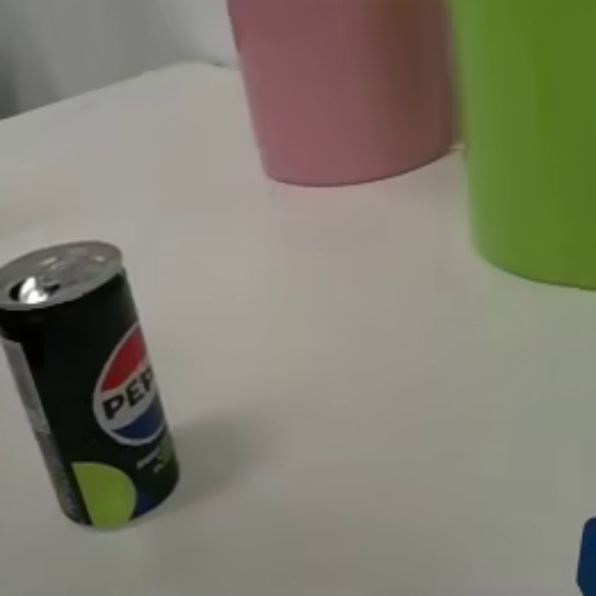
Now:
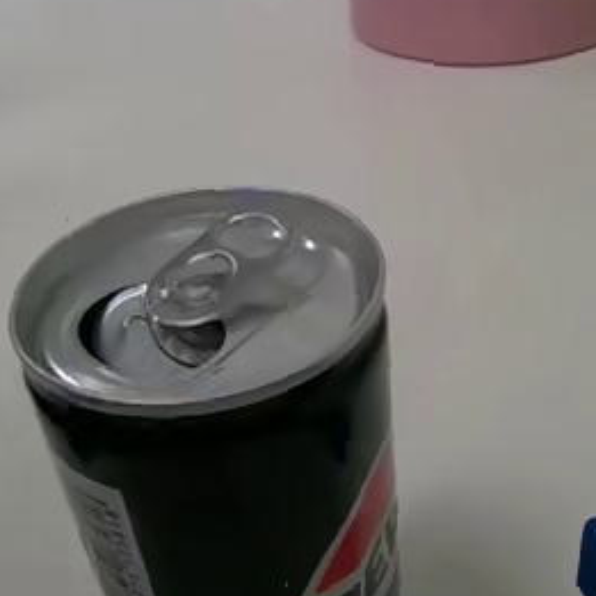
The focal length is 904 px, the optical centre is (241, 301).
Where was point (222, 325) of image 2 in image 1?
[59, 285]
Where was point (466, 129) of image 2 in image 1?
[311, 227]
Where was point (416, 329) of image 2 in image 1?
[240, 337]
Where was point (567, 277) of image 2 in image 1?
[334, 306]
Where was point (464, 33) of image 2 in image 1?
[322, 166]
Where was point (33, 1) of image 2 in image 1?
[51, 157]
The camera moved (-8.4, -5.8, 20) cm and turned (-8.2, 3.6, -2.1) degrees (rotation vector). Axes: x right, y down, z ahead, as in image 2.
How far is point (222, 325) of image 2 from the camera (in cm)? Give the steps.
Same point in image 1: (59, 285)
Lens distortion: small
Without the rotation = (59, 285) rotated by (8.2, -3.6, 2.1) degrees = (-1, 145)
Shift in x = -1 − 222 = -223 px
Pixels from centre = -1 − 241 = -242 px
Depth = (focal length × move right − pixels from centre × move ahead) / shift = (904 × (-8.4) − (-242) × 20) / (-223) = (-7593.6 − (-4840)) / (-223) = -2753.6 / (-223) = 12.3 cm
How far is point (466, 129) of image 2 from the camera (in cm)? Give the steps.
Same point in image 1: (311, 227)
Lens distortion: small
Without the rotation = (311, 227) rotated by (8.2, -3.6, 2.1) degrees = (260, 96)
Shift in x = 260 − 466 = -206 px
Pixels from centre = 260 − 241 = 19 px
Depth = (focal length × move right − pixels from centre × move ahead) / shift = (904 × (-8.4) − 19 × 20) / (-206) = (-7593.6 − 380) / (-206) = -7973.6 / (-206) = 38.7 cm
